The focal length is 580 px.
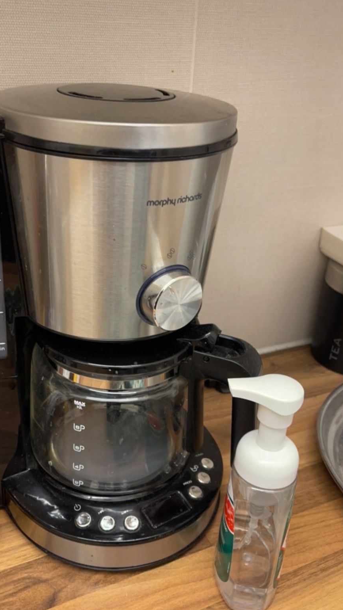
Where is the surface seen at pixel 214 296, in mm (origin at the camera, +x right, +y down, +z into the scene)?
(68, -13, 922)

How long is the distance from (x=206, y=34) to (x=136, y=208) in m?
0.38

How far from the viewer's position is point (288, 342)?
3.49ft

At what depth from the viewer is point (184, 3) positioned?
70 centimetres

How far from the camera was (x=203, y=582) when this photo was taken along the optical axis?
23.7 inches

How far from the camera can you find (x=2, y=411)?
24.1 inches

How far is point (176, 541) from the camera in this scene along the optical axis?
0.61 m

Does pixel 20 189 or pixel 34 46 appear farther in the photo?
pixel 34 46

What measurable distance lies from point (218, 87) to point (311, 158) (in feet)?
0.68

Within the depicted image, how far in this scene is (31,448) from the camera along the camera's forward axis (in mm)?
662

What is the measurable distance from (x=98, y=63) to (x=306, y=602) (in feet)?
2.09

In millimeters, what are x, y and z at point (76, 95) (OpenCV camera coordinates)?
(-85, -186, 516)

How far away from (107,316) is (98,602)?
0.30 m

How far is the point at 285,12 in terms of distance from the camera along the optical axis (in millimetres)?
770

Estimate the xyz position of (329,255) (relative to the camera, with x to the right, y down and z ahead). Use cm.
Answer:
(26, -8, 96)

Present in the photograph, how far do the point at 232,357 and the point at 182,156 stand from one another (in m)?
0.19

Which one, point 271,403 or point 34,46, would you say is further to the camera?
point 34,46

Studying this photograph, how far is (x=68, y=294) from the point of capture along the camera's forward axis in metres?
0.51

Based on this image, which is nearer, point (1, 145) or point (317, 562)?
point (1, 145)

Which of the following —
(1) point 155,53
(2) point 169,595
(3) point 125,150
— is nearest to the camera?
(3) point 125,150

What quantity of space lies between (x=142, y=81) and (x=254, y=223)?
28 centimetres

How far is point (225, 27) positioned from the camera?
29.0 inches

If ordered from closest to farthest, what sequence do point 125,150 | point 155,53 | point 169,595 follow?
point 125,150 → point 169,595 → point 155,53
